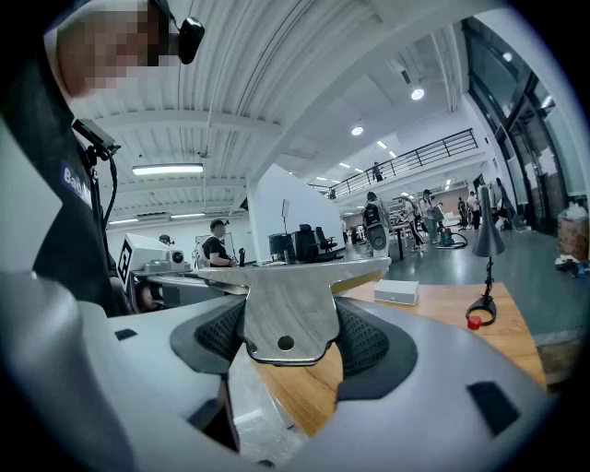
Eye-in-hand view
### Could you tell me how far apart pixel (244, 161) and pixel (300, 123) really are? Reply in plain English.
roughly 149 cm

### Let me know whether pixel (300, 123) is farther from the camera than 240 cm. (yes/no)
no

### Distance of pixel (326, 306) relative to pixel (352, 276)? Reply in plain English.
~3 cm

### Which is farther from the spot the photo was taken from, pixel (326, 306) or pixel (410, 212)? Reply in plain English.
It would be pixel (410, 212).

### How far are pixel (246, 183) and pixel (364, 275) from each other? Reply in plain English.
About 361 cm, straight-line.

